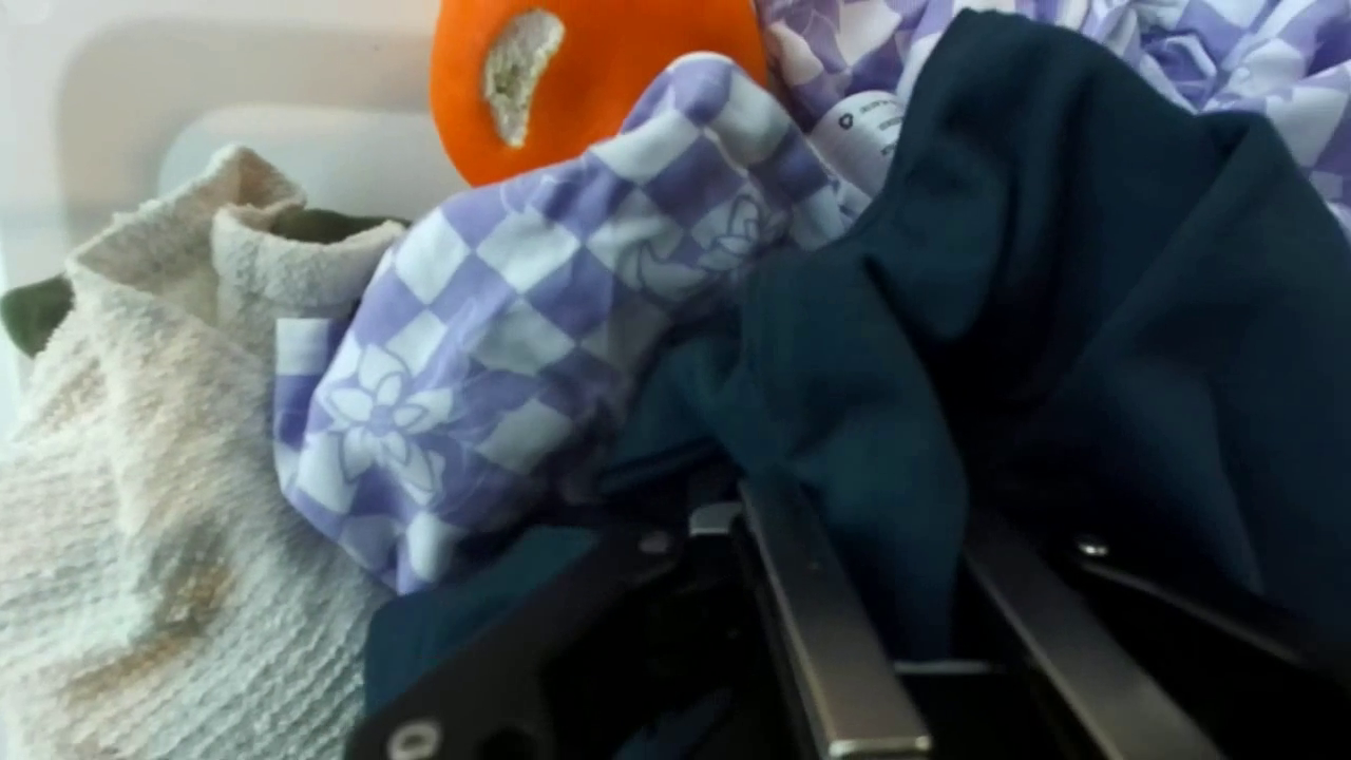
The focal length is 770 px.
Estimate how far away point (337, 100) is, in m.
0.210
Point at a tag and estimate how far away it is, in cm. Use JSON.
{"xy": [856, 133], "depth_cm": 17.9}
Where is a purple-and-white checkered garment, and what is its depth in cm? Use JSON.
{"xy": [448, 402], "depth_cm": 14.8}
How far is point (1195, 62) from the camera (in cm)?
18.4
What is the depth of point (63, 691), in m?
0.172
